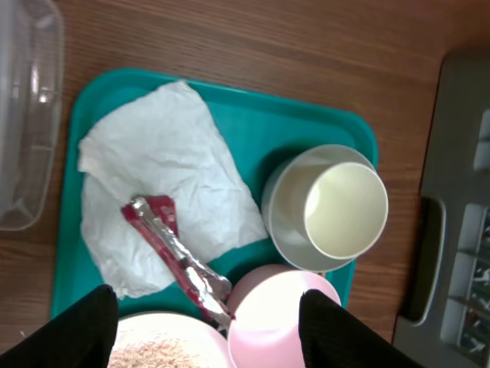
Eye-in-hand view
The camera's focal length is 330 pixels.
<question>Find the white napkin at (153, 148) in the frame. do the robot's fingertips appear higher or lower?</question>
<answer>Lower</answer>
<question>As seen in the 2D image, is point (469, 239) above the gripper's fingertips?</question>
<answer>Yes</answer>
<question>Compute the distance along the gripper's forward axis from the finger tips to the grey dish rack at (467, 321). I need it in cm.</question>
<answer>17.3</answer>
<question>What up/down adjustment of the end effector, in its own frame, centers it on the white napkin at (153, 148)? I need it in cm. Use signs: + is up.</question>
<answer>-2.7</answer>
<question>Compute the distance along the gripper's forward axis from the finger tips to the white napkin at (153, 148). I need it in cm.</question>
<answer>20.3</answer>
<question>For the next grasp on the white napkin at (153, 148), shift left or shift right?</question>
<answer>left</answer>
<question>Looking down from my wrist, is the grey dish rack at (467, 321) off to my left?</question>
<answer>No</answer>
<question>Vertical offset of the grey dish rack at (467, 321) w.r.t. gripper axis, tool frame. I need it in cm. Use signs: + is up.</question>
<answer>-20.4</answer>
